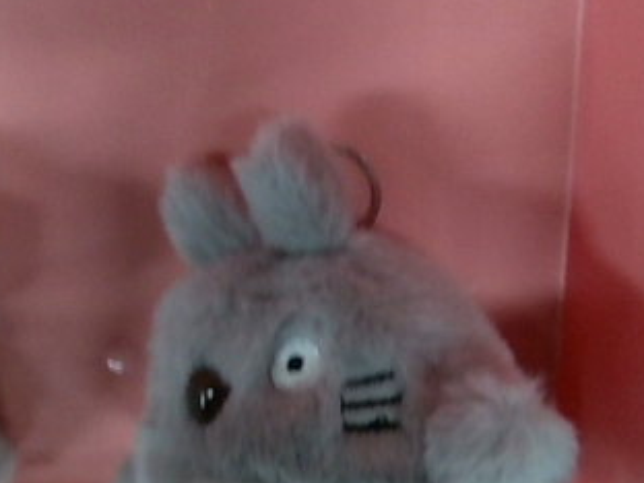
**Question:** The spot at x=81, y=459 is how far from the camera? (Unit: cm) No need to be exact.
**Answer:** 21 cm

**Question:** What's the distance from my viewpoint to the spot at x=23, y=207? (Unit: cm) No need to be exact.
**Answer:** 18 cm

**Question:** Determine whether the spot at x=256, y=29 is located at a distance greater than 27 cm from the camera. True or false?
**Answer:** false

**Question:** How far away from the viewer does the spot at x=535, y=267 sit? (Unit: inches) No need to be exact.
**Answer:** 7 in

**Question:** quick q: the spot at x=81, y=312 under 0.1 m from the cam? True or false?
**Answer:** false

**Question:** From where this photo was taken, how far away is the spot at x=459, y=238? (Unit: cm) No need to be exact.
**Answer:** 18 cm

